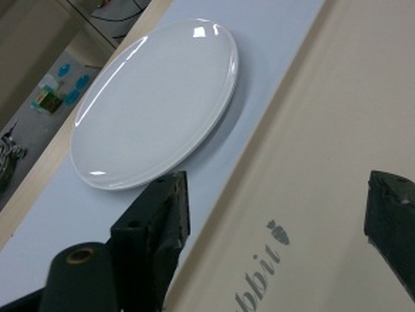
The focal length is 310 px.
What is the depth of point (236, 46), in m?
0.316
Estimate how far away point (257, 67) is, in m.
0.289
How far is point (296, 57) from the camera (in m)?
0.258
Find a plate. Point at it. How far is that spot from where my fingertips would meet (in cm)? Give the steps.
Where the fingertips would meet: at (281, 191), depth ≈ 11.4 cm
Plate: at (151, 100), depth ≈ 32.6 cm
Forward = object depth - fingertip depth = 32.6 - 11.4 = 21.2 cm
Right of the fingertips ≈ -11.9 cm
Down from the fingertips ≈ -8.2 cm
Straight-line distance = sqrt(forward^2 + right^2 + down^2) = sqrt(21.2^2 + (-11.9)^2 + (-8.2)^2) = 25.7 cm
